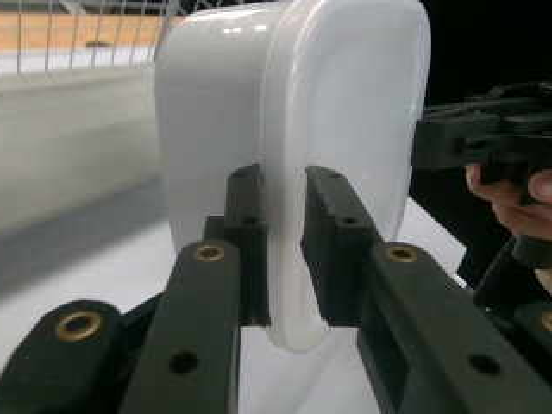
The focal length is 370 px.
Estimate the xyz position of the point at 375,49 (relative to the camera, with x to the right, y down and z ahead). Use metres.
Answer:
(0.040, -0.063, 0.152)

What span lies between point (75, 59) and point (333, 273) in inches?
17.07

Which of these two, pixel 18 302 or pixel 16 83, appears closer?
pixel 18 302

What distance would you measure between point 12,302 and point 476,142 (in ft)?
0.94

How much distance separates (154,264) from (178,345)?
264mm

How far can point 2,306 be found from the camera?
227 millimetres

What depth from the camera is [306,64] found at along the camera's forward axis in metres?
0.11

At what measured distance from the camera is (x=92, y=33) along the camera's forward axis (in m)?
0.45

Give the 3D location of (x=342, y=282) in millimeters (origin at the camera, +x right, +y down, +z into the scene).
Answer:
(15, 17, 84)

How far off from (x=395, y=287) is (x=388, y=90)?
12.6 cm

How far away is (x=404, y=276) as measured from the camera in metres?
0.07

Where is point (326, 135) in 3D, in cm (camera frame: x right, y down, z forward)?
(2.0, -2.8, 14.6)

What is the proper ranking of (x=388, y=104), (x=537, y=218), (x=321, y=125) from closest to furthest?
(x=321, y=125) < (x=388, y=104) < (x=537, y=218)

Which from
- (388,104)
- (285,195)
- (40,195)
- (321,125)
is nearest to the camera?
(285,195)

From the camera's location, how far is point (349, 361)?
33.4 cm

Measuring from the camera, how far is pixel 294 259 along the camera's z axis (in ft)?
0.43

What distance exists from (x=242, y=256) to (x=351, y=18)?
3.71 inches

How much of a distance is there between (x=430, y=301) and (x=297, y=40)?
79mm

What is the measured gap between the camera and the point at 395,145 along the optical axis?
185mm

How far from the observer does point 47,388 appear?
0.05 meters

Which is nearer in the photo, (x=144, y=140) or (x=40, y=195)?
(x=40, y=195)

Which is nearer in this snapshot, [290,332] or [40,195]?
[290,332]

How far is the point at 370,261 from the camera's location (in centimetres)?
7.7
